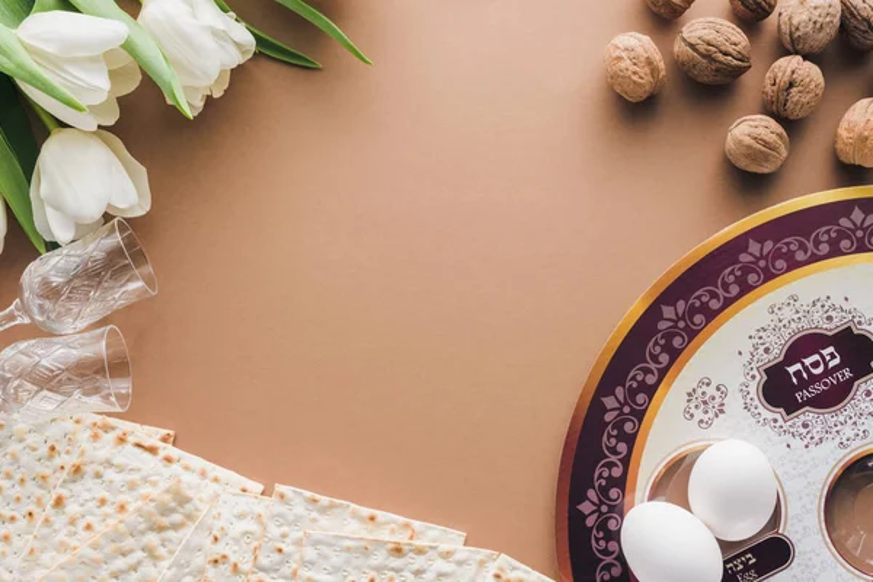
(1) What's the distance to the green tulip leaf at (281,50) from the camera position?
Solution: About 74.5 cm.
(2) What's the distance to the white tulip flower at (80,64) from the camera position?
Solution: About 65.4 cm.
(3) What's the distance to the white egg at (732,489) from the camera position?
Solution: About 67.6 cm.
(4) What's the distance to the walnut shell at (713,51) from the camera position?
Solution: About 71.4 cm.
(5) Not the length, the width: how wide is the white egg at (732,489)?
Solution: Approximately 4.6 cm.
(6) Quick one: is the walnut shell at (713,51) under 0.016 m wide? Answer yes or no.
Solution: No.
